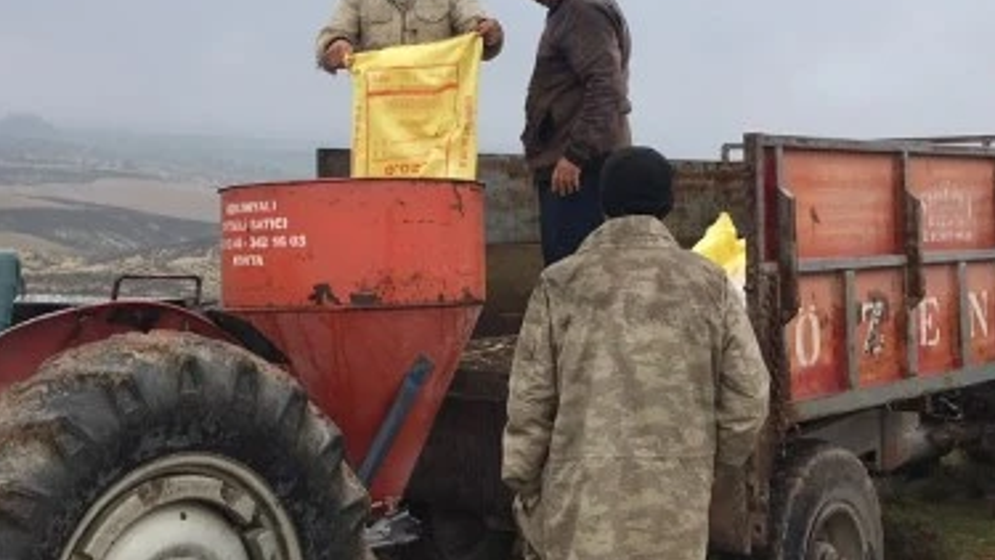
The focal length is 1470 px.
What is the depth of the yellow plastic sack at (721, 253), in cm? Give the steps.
Endpoints: (692, 246), (744, 295)
Physical size: about 26.0 cm
Size in pixels = sqrt((744 - 692)^2 + (295 - 246)^2) = 71 px
Depth = focal length * physical size / size in pixels = 1470 * 26.0 / 71 = 538.3 cm
